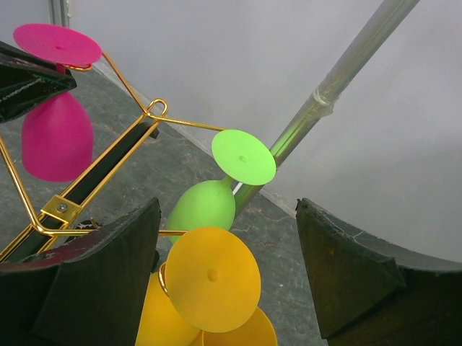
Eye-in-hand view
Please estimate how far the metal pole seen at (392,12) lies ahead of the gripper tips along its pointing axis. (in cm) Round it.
about 13 cm
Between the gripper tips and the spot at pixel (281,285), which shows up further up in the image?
the gripper tips
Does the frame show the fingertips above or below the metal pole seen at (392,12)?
below
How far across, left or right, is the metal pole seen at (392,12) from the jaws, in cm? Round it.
right by 12 cm
